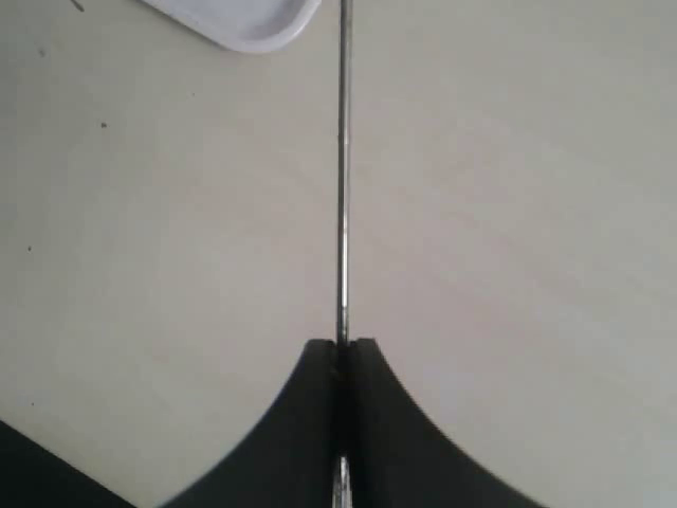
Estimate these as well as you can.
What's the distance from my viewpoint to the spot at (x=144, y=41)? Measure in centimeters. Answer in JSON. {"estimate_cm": 27.7}
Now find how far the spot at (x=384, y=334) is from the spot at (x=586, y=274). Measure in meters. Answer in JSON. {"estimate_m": 0.097}
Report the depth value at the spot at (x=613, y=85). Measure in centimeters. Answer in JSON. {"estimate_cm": 24.3}
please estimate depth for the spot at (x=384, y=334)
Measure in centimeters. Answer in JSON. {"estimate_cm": 25.3}
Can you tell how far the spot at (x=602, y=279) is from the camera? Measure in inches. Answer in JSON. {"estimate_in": 9.5}
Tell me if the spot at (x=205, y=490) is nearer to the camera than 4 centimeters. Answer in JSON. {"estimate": false}
